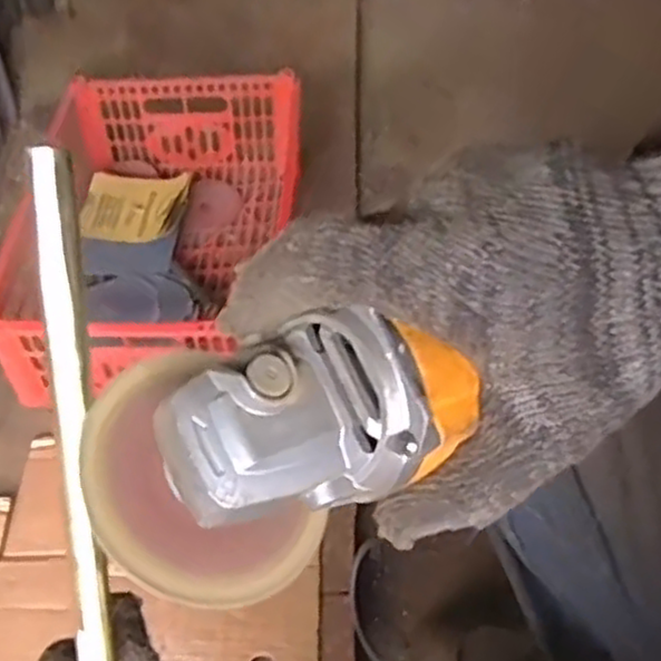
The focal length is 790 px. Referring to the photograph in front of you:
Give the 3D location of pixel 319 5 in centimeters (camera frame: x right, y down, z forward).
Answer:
(-2.5, -52.0, 135.4)

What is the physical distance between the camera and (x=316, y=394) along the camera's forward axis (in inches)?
10.10

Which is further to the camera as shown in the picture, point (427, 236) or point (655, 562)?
point (655, 562)

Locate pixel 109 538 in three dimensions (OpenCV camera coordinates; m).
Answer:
(-0.077, 0.073, 0.263)

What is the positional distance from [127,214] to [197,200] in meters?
0.13

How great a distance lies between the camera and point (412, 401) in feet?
0.79

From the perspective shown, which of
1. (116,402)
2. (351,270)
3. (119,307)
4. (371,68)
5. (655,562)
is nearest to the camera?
(351,270)

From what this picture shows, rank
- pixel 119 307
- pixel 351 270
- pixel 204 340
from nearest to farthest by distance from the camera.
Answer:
pixel 351 270 → pixel 204 340 → pixel 119 307

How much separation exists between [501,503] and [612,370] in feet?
0.18

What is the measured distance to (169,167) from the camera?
1.12m

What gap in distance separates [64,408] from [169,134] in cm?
87.7

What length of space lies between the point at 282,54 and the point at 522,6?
0.47 metres

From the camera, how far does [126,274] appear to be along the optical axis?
3.180 ft

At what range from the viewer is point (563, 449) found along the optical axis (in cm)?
25.7

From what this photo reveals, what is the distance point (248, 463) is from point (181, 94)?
2.945 feet

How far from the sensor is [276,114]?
1.07m

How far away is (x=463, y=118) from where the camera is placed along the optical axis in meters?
1.27

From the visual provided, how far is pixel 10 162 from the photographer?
110.9 centimetres

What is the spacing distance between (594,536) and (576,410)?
0.27 metres

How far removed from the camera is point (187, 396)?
0.25 meters

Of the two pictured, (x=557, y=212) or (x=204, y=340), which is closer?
(x=557, y=212)

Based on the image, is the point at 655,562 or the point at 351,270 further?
the point at 655,562

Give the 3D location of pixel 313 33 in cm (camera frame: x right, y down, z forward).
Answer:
(-3.2, -44.5, 126.7)
